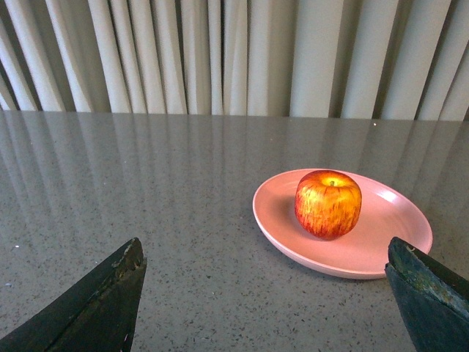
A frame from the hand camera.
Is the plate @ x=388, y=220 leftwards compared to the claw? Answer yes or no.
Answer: no
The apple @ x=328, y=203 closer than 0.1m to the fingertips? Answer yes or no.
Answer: no
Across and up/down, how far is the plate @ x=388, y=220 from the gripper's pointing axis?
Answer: right: 0.179m; down: 0.150m
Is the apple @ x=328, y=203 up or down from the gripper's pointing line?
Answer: down
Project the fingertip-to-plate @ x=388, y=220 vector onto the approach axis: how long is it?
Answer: 0.204m
